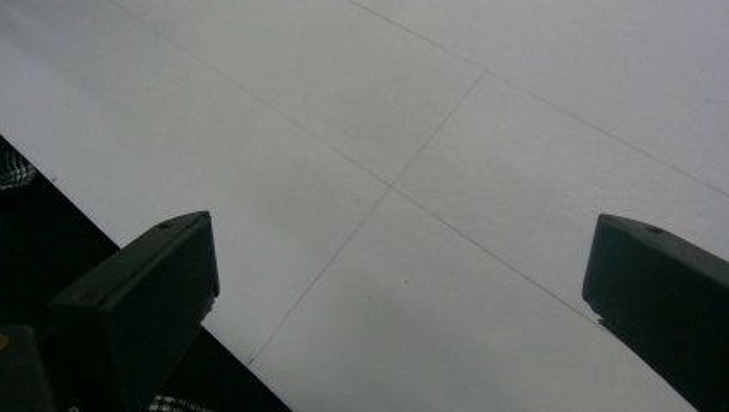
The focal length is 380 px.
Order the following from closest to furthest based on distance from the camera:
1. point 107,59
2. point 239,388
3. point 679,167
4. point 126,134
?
1. point 239,388
2. point 679,167
3. point 126,134
4. point 107,59

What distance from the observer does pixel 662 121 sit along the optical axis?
0.200 meters

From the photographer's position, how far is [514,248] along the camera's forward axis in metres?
0.181

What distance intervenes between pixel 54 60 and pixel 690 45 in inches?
15.39

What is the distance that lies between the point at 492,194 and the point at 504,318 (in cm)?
6.1

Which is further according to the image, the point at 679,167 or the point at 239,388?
the point at 679,167

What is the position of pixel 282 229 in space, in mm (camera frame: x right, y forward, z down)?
(-41, 191, 12)

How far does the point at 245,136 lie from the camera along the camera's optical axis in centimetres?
21.2

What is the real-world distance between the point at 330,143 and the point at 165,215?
3.78 inches

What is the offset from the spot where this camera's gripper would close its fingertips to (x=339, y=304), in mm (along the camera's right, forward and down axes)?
(-20, 64, 40)

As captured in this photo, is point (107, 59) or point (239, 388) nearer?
point (239, 388)

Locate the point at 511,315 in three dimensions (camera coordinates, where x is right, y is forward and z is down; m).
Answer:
(0.067, 0.170, 0.050)

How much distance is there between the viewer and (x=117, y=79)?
0.762ft

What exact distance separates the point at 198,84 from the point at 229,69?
21 mm

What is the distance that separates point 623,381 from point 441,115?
0.152 m

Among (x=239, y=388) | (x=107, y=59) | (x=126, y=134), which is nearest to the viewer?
(x=239, y=388)

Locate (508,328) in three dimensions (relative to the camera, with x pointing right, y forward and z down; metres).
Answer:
(0.065, 0.168, 0.056)

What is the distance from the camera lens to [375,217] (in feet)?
0.626

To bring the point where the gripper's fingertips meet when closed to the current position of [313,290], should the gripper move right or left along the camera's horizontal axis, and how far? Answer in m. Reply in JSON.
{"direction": "left", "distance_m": 0.033}

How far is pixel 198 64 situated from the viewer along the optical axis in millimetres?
233

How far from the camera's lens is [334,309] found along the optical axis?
176mm

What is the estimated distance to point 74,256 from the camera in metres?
0.194

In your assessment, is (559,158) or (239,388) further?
(559,158)

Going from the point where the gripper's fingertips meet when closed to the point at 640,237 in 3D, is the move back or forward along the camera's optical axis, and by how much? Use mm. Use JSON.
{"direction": "back", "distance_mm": 33}

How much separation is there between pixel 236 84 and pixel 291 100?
3.7cm

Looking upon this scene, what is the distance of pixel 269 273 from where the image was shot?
183mm

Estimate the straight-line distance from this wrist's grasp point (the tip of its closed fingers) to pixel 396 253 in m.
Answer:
0.073
